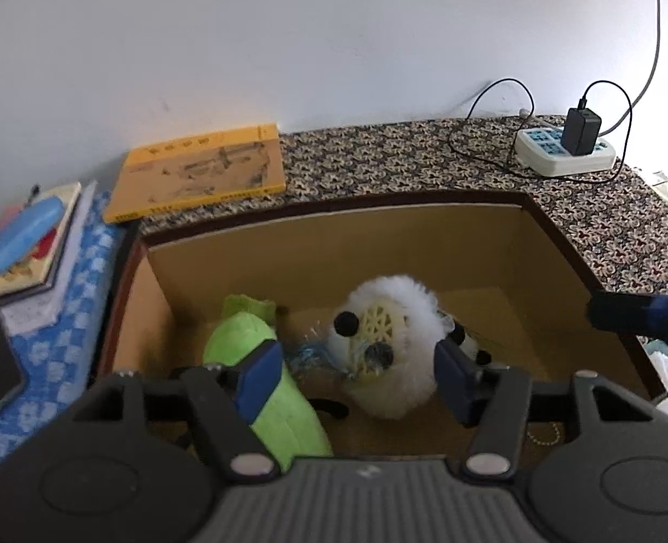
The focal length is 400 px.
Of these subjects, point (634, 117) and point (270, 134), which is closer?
point (270, 134)

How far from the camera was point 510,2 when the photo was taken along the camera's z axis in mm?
503

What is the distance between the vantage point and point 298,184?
50.8 cm

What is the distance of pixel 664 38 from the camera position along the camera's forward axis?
1.781 ft

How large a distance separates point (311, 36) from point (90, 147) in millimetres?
400

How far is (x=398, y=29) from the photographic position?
526mm

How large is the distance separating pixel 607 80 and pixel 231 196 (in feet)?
2.50

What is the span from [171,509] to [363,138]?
0.60 meters

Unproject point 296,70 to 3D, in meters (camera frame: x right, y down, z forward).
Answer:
(-0.061, -0.301, 0.551)

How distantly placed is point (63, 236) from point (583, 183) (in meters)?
0.75

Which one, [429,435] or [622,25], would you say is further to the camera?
[622,25]

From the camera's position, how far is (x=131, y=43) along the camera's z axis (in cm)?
46.3

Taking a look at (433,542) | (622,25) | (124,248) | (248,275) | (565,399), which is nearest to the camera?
(433,542)

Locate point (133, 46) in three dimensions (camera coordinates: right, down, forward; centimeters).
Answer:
(-30.4, -32.0, 46.8)

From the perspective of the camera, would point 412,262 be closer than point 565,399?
No

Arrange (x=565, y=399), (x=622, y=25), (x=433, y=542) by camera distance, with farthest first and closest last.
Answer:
(x=622, y=25) > (x=565, y=399) > (x=433, y=542)

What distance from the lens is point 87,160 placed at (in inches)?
22.45

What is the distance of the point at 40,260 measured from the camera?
1.363ft

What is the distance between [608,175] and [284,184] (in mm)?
497

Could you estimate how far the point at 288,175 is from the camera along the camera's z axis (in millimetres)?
524

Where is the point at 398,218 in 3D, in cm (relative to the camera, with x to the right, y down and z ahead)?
(5.0, -4.2, 31.0)

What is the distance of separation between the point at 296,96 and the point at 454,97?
0.885 ft

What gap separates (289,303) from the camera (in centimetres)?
34.7
